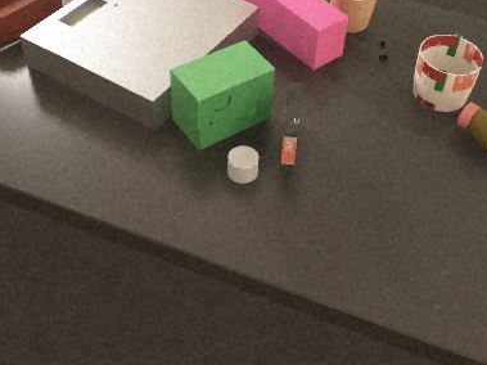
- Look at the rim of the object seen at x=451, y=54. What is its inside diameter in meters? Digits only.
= 0.072
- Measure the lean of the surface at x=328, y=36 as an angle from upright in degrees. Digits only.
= 0
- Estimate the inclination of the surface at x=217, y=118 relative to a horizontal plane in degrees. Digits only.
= 89
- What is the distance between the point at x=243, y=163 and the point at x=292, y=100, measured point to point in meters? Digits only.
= 0.085
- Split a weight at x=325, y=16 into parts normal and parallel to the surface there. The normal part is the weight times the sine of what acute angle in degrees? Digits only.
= 90
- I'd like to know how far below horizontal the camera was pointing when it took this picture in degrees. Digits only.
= 50
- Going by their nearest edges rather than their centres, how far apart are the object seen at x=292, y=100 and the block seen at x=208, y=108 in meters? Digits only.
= 0.017
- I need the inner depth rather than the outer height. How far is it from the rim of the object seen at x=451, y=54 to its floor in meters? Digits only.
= 0.057
